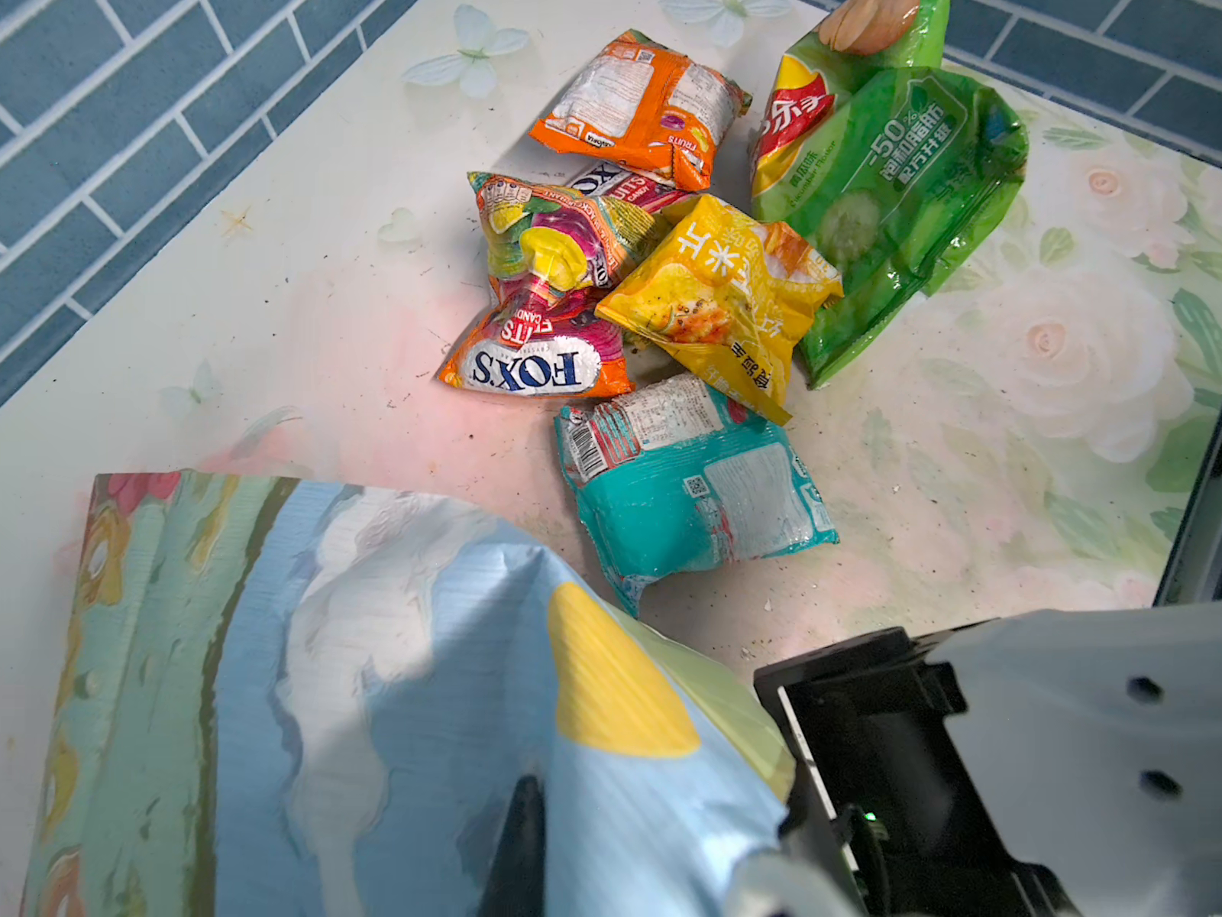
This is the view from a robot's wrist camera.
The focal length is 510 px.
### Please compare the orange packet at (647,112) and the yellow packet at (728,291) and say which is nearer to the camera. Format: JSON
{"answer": "yellow packet"}

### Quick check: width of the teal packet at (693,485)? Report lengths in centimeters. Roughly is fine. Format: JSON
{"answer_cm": 14}

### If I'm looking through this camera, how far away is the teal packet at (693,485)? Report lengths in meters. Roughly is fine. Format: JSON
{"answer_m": 0.30}

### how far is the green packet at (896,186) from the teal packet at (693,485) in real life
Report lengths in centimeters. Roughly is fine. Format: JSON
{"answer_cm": 20}

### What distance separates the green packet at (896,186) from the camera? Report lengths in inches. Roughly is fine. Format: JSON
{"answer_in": 12}

